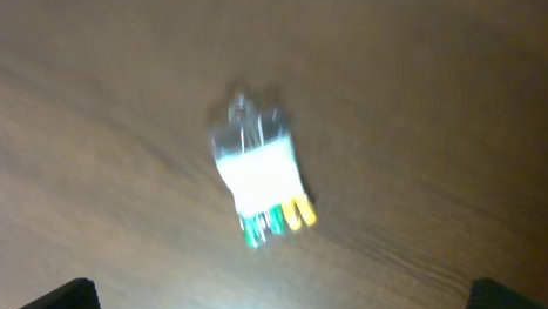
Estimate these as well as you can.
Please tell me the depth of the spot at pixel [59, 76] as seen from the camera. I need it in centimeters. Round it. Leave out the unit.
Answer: 33
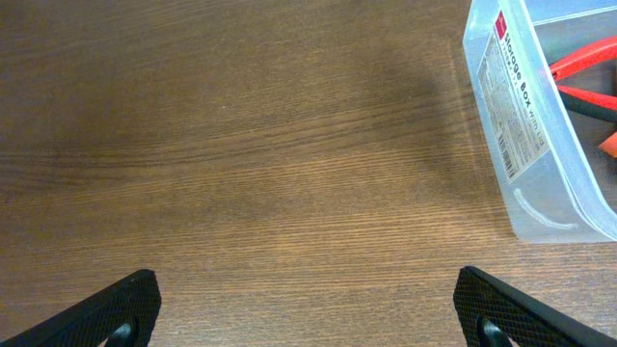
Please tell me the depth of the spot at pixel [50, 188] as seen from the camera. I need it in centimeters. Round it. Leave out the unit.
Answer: 29
